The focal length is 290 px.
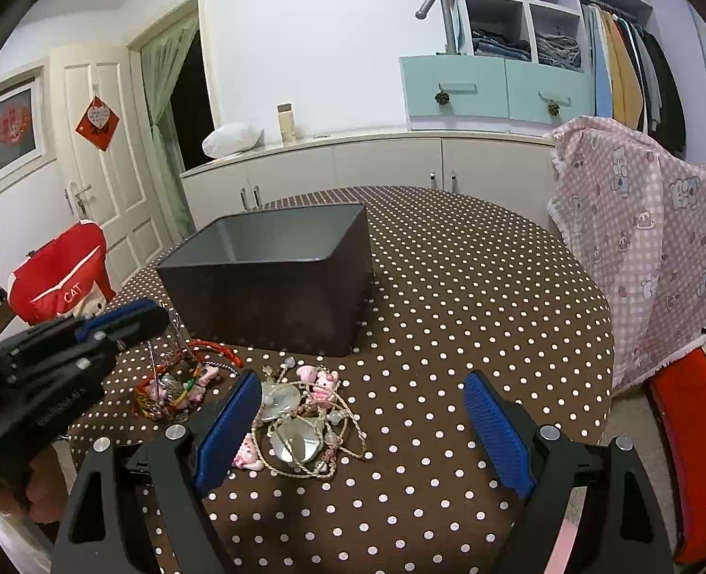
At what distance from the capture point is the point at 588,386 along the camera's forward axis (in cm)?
12.2

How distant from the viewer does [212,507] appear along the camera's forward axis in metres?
0.100

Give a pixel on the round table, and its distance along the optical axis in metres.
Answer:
(457,281), 0.226 metres

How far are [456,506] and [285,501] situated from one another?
0.247ft

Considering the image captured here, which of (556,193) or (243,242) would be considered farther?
(556,193)

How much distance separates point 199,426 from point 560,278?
0.263 meters

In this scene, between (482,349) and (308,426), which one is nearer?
(308,426)

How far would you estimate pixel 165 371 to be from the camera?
177 mm

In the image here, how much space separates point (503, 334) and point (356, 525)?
0.465ft

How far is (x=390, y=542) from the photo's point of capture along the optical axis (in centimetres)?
8.3

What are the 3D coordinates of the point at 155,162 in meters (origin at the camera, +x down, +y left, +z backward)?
(-0.988, 1.551, -1.759)

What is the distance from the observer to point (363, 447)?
0.125 m

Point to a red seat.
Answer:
[693,451]

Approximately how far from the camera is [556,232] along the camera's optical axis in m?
0.875

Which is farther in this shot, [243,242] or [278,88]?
[278,88]

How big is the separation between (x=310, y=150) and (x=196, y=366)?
956 mm

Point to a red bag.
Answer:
(60, 281)

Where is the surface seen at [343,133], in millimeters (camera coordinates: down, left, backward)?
(-654, 44, -1128)

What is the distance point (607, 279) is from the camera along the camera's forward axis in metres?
0.564

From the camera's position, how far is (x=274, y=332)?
179mm
